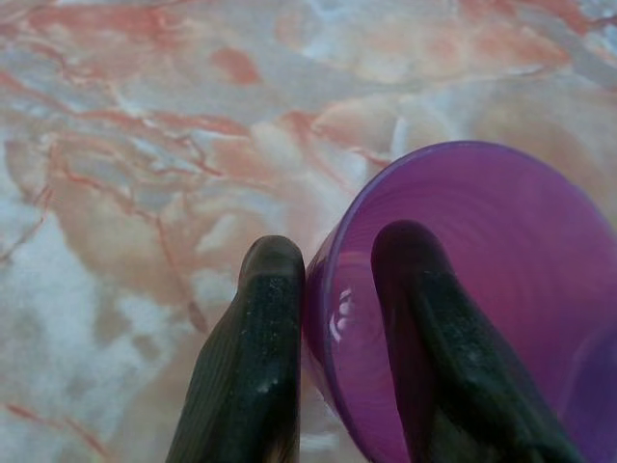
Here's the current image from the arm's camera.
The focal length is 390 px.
camera range to pixel column 255, row 328 ... 6.4 cm.
range offset pixel column 244, row 127 behind pixel column 549, row 205 ... 7.6 cm.
estimated depth of pixel column 555, row 129 ... 24.0 cm.
pixel column 497, row 229 distance from viewpoint ... 12.4 cm.
depth reading for pixel column 358, row 126 ... 20.5 cm.
pixel column 255, row 328 to pixel column 549, row 205 dist ... 9.6 cm.
measured depth of pixel column 536, row 146 ... 23.0 cm.
measured distance pixel column 536, row 146 to pixel column 497, row 229 ... 13.9 cm.
